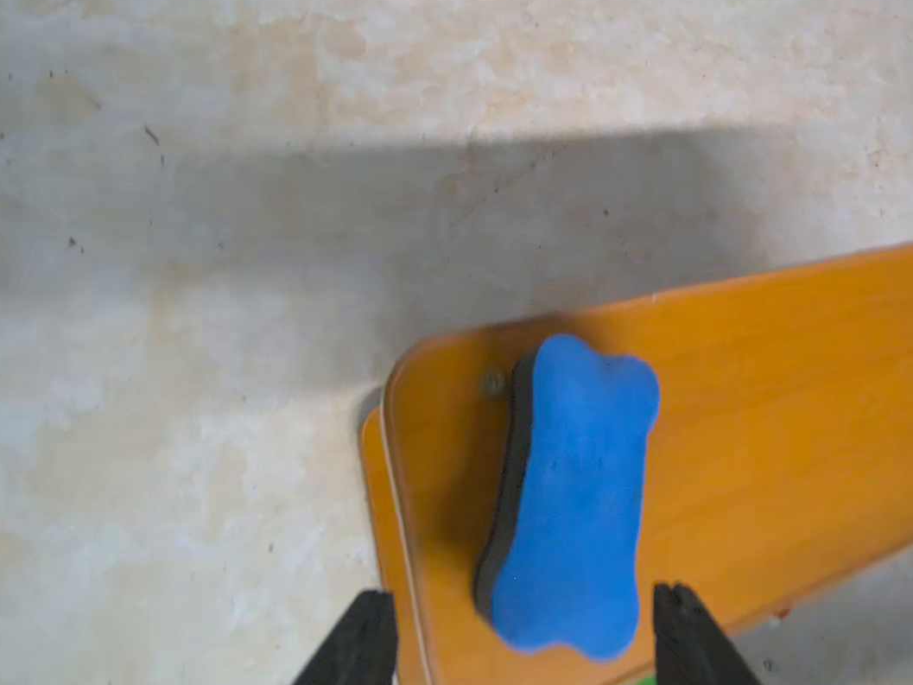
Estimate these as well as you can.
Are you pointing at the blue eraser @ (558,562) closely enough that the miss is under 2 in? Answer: Yes
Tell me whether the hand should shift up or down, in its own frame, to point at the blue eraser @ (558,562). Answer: down
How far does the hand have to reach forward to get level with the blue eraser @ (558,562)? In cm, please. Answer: 3.5
